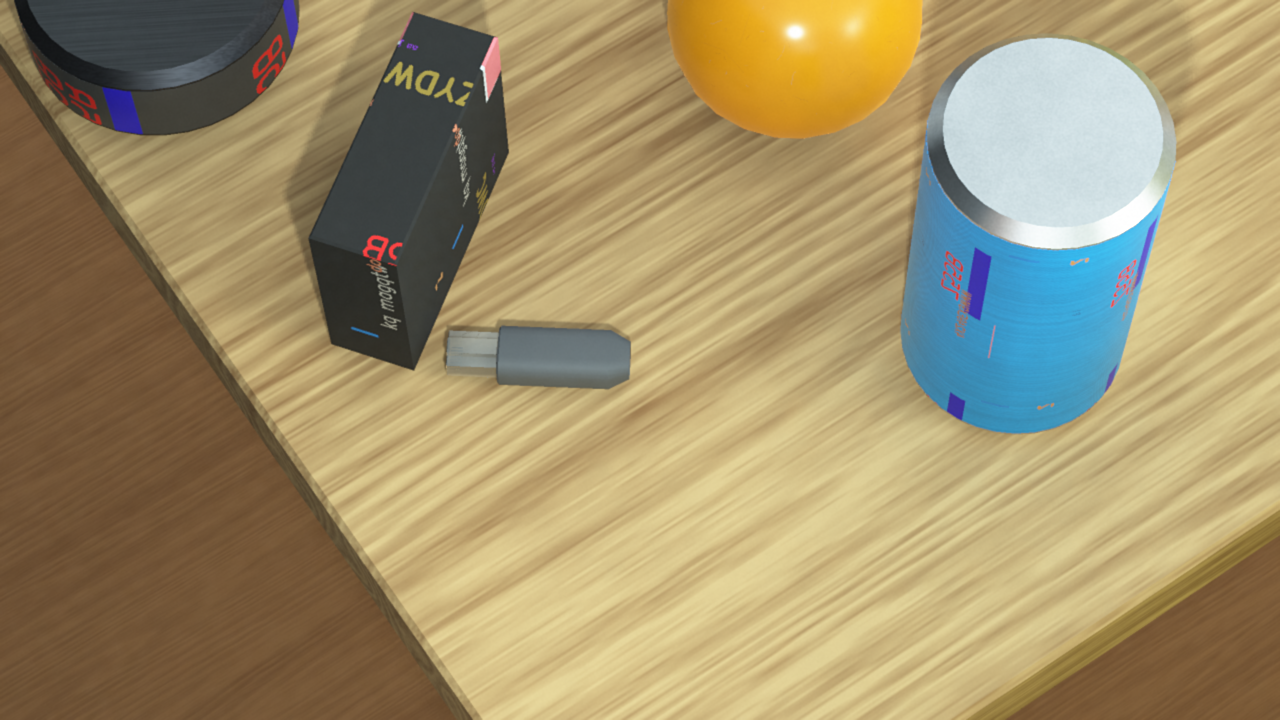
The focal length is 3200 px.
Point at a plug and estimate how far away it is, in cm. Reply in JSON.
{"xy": [541, 356], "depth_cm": 93.9}
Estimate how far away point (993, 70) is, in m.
0.854
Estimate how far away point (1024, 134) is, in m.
0.845
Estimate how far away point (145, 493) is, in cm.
186.4
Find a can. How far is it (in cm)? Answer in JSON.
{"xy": [1033, 230], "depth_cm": 83.3}
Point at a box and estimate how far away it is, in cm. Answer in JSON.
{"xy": [411, 191], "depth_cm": 90.2}
